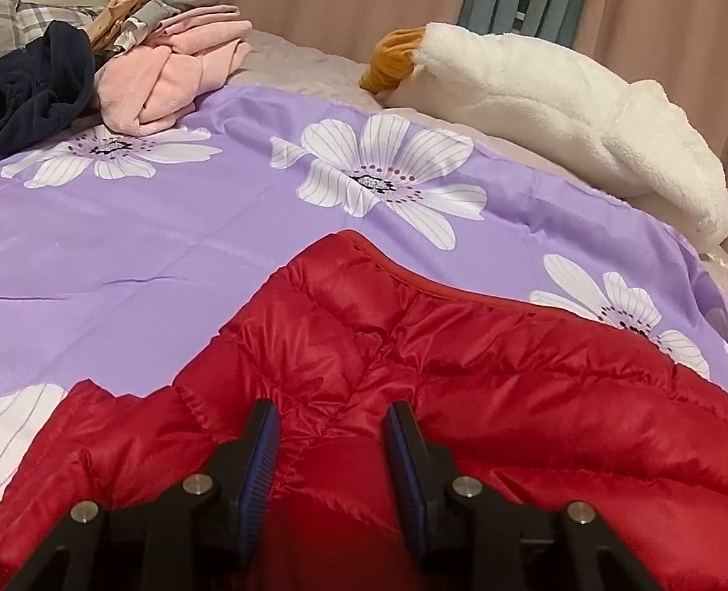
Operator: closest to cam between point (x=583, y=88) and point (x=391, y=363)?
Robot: point (x=391, y=363)
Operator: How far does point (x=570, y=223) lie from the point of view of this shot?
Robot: about 34.6 centimeters
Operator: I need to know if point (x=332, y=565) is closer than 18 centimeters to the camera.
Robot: yes
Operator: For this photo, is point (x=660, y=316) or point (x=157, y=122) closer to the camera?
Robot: point (x=660, y=316)
